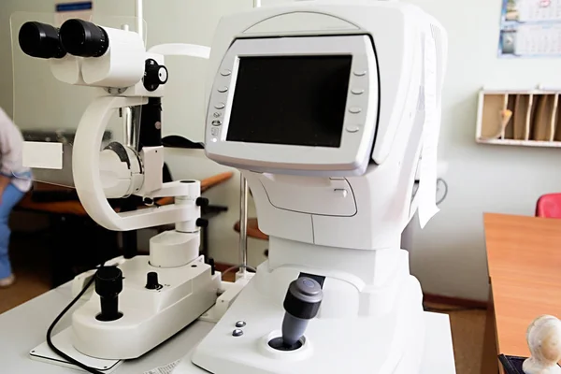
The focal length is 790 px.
How far away does the white plastic housing near column 145, row 310 sit from the point where this was shot? In mm, please. Tell me briefly.
Depth: 1091 millimetres.
How far away does the lcd display screen near column 290, row 100 sit from the point where this was shot? In mm, please. Tell me briefly.
Depth: 912 millimetres.
How far away does the joystick near column 299, row 309 sit from the point where this was shot? In mm, please. Tell me briefly.
Depth: 887 millimetres.
How far away does the binocular eyepiece near column 64, row 39 sit from the point where this was shot? In mm, please. Tell me briefly.
Depth: 993 millimetres.
How far away does the curved metal arm near column 93, row 175 sit from the point where this was shot? In mm, please. Tell me briefly.
Depth: 1069 millimetres.
